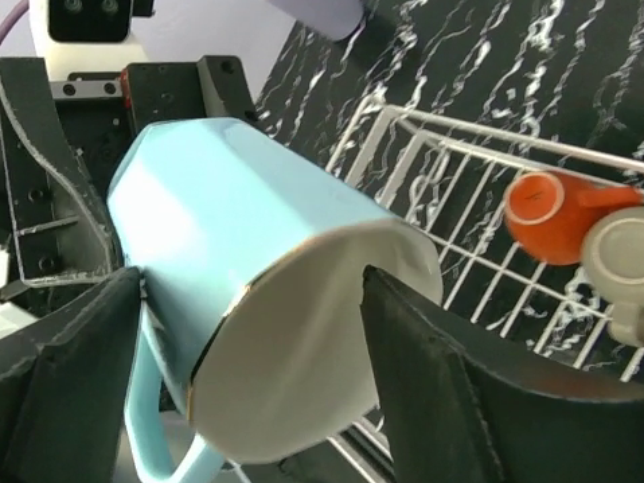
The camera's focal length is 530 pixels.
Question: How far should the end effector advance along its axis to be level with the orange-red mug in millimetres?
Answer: 138

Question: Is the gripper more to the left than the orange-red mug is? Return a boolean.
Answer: True

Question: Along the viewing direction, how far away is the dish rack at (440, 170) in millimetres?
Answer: 529

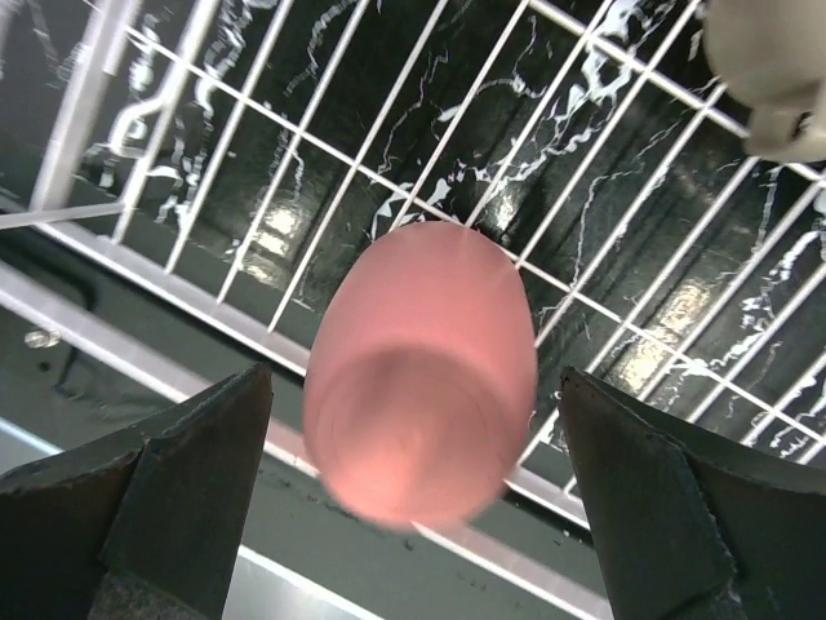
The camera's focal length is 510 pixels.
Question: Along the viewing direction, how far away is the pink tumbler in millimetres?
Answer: 117

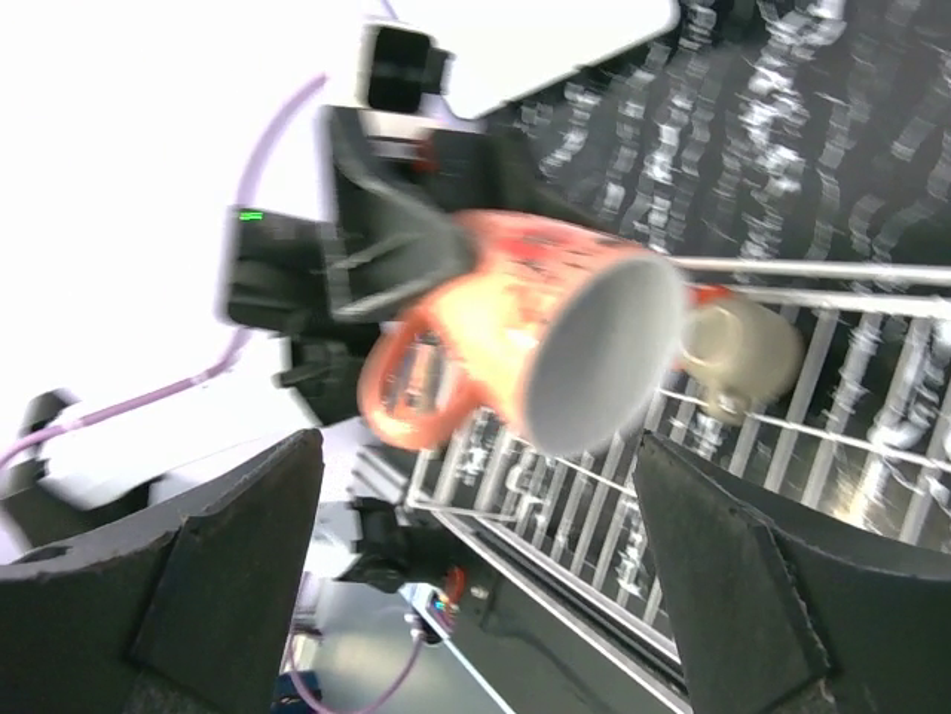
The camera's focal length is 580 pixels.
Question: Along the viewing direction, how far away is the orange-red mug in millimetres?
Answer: 190

